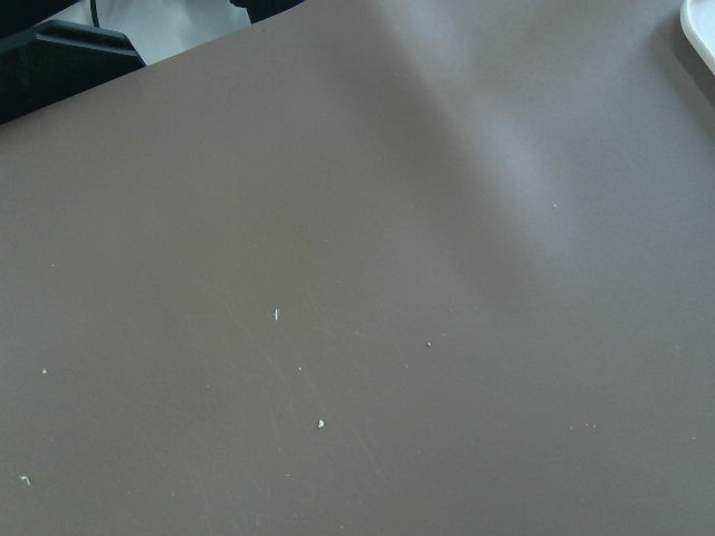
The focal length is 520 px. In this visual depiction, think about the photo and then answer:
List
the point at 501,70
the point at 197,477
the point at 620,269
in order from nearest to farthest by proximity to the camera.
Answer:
the point at 197,477
the point at 620,269
the point at 501,70

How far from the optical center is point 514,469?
301 mm

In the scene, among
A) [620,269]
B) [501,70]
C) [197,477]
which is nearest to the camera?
[197,477]

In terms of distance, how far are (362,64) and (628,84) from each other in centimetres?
18.4

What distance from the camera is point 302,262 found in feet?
1.094

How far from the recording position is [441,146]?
34.9 centimetres

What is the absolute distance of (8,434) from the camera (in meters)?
0.313

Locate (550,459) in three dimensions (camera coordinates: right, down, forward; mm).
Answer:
(112, 110, 302)

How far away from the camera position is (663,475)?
11.72 inches

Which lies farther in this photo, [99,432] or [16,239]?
[16,239]

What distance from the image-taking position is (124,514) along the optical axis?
30.1 centimetres

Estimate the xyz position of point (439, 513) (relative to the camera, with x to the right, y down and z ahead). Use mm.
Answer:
(47, 138, 297)

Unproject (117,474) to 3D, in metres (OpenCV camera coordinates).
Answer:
(-0.142, 0.120, 0.306)

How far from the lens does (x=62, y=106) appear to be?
1.196 feet

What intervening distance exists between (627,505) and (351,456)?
0.160 metres

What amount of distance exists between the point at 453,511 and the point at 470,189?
0.649 ft

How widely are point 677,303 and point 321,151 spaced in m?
0.246

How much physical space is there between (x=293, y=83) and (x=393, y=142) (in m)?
0.084

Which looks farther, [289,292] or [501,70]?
[501,70]

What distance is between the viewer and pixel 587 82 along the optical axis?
1.174 feet

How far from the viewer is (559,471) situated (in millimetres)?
300

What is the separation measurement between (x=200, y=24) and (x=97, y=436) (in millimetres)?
381

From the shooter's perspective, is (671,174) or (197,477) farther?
(671,174)
